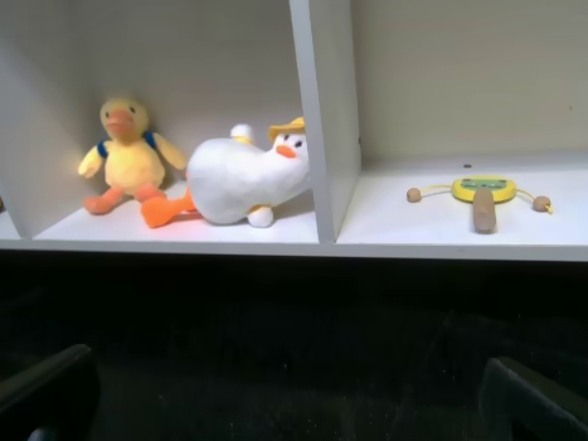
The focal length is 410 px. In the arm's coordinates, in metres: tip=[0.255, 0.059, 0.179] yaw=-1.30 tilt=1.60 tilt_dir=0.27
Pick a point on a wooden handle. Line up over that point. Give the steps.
Wooden handle: at (482, 197)
Going straight down, the gripper lands: below the picture
Error right in the picture ≈ 0.138 m
Error up in the picture ≈ 0.241 m
Picture right, in the arm's axes = (cos(yaw), sin(yaw)) = (cos(-1.30), sin(-1.30)) = (0.267, -0.964)
Picture up, in the arm's axes = (-sin(yaw), cos(yaw)) = (0.964, 0.267)
Move = error right · picture right + error up · picture up = 0.138 · (0.267, -0.964) + 0.241 · (0.964, 0.267) = (0.269, -0.069) m
New position = tip + move = (0.255, 0.059) + (0.269, -0.069) = (0.524, -0.010) m
Distance to move = √(0.269² + (-0.069)²) = 0.278 m
Lined up already (within 0.02 m)? 0.278 ≥ 0.02, so no
